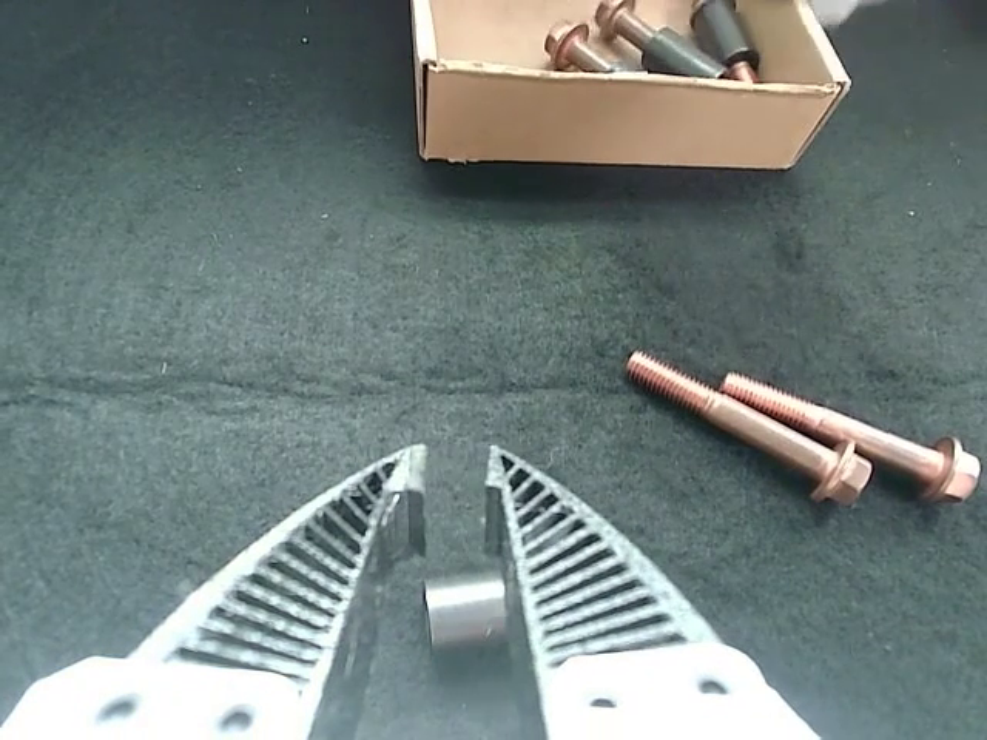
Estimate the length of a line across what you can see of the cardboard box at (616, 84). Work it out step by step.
True size ~ 15.1 cm
Opposite edges: (415, 84), (848, 84)
Size in pixels = 848 - 415 = 433 px
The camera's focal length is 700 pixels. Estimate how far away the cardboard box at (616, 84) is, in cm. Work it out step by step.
Depth = focal length * true size / size in pixels = 700 * 15.1 / 433 = 24.4 cm
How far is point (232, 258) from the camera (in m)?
0.220
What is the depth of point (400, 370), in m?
0.207
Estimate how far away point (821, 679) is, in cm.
17.7
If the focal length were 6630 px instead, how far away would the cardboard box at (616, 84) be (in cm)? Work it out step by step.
Depth = focal length * true size / size in pixels = 6630 * 15.1 / 433 = 231.2 cm
